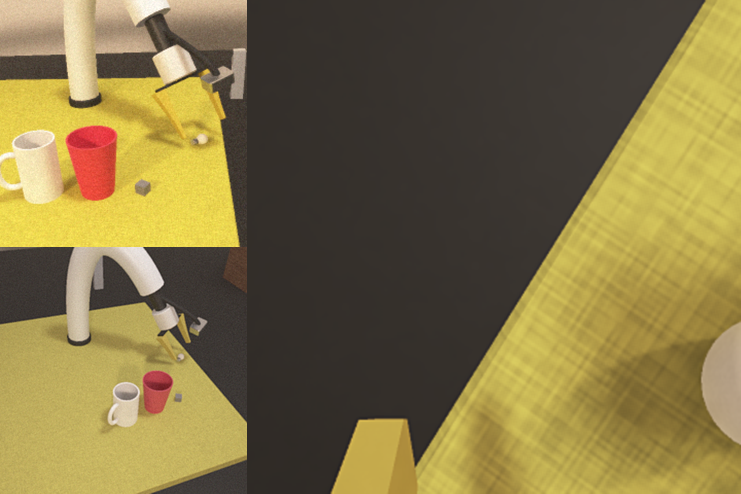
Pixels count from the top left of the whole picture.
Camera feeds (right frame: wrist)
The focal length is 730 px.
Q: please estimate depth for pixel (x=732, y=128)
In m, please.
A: 0.124 m from the camera.
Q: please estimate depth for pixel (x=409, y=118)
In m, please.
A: 1.130 m from the camera.
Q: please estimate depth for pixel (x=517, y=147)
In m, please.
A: 1.085 m from the camera.
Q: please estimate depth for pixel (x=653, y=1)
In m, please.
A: 1.010 m from the camera.
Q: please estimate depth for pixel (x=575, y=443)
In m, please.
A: 0.137 m from the camera.
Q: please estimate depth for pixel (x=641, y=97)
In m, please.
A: 1.027 m from the camera.
